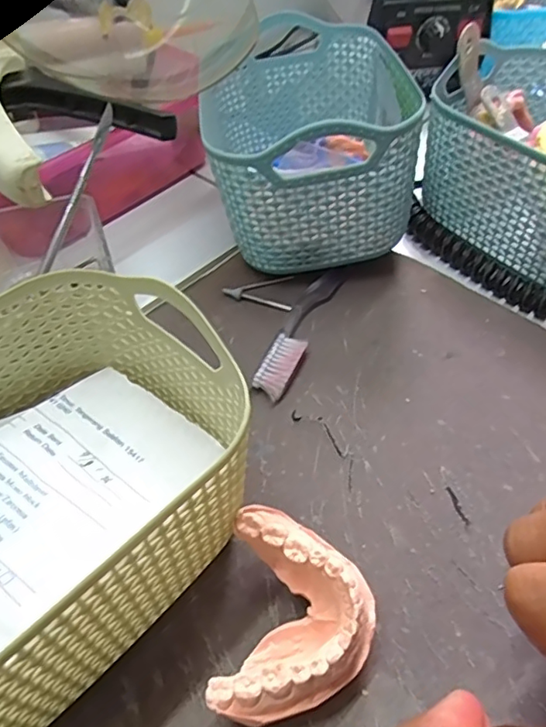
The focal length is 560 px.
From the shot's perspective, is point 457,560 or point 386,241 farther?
point 386,241

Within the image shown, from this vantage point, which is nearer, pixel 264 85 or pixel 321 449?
pixel 321 449

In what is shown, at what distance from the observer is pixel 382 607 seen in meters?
0.220

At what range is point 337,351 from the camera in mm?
306

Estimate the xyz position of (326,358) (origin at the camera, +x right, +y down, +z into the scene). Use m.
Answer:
(0.029, -0.002, 0.303)

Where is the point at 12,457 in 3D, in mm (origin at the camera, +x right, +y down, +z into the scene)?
(-99, 36, 213)

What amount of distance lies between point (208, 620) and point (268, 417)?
0.323ft

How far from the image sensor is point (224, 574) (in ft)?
0.750

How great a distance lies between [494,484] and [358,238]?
0.489ft

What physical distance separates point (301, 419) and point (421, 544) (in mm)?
80

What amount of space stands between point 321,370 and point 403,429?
0.178 feet

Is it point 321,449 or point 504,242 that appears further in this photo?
point 504,242

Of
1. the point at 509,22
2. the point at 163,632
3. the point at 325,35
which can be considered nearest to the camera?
the point at 163,632

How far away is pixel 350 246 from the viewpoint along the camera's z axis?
31.7cm

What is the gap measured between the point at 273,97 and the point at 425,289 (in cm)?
18.8

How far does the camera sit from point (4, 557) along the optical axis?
0.183m

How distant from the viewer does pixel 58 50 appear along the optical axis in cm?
35.9

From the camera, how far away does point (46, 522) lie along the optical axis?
0.635ft

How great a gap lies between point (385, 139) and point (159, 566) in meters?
0.217

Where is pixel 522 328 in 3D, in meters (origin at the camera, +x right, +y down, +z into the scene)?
(0.141, -0.020, 0.314)

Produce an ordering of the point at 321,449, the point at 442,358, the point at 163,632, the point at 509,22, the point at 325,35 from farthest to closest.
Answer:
1. the point at 509,22
2. the point at 325,35
3. the point at 442,358
4. the point at 321,449
5. the point at 163,632

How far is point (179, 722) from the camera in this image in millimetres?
197

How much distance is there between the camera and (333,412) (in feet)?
0.917
